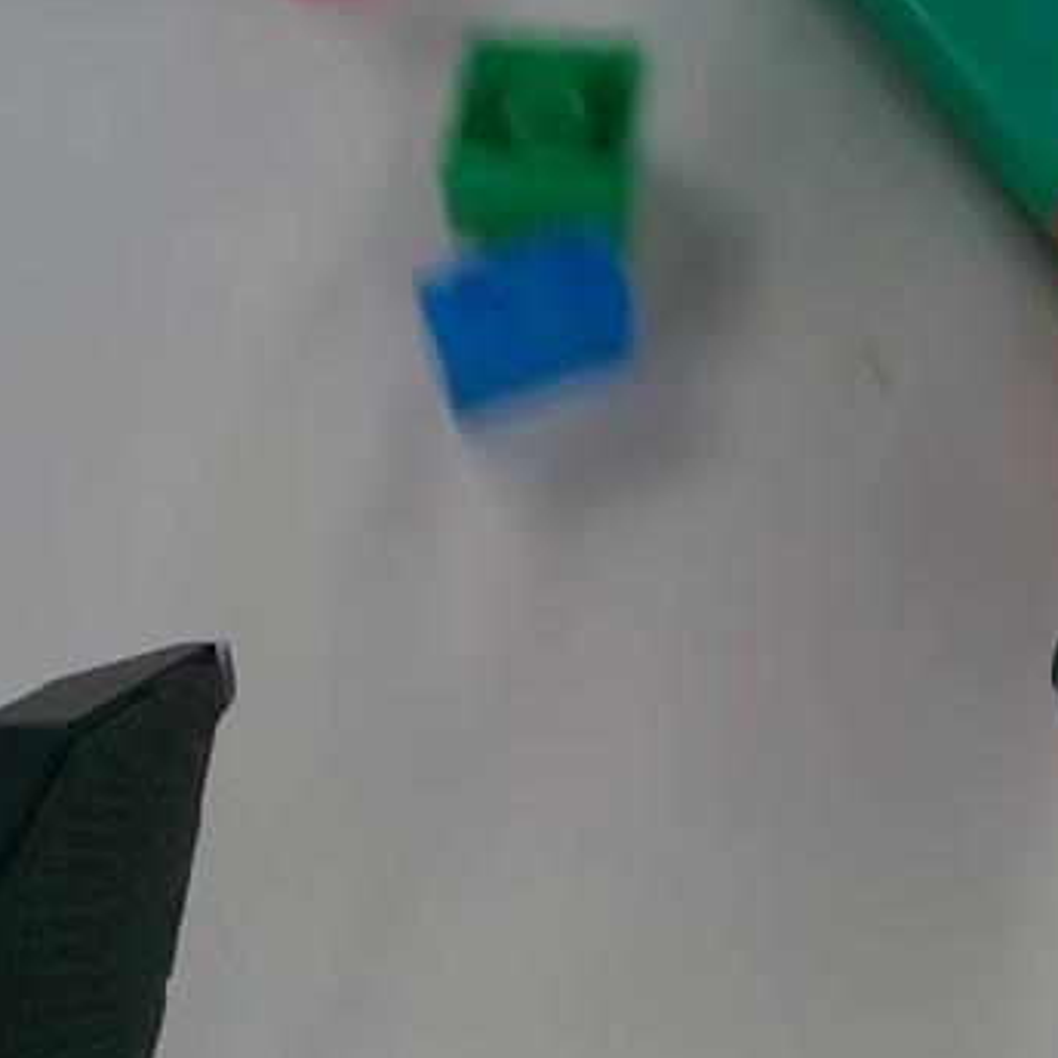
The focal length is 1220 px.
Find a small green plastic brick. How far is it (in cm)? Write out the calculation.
Pixel: (536, 158)
Edge pixels: (448, 137), (635, 145)
Size in pixels = sqrt((635 - 448)**2 + (145 - 137)**2) = 187 px
Physical size ~ 3.2 cm
Distance from the camera = focal length * physical size / size in pixels = 1220 * 3.2 / 187 = 20.9 cm
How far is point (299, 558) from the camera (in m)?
0.20
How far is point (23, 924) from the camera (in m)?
0.07
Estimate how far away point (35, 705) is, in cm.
8.0
